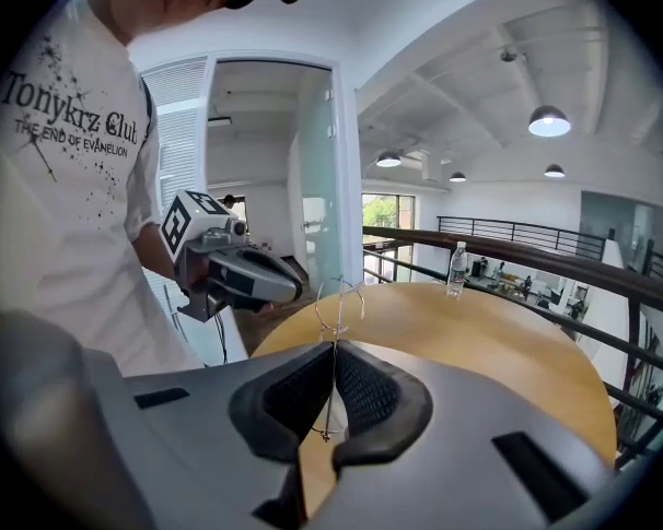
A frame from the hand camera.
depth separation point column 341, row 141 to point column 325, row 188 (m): 0.33
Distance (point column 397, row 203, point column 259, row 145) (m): 4.49
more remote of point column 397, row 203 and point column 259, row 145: point column 397, row 203
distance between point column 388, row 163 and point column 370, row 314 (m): 3.58
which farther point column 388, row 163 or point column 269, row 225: point column 269, row 225
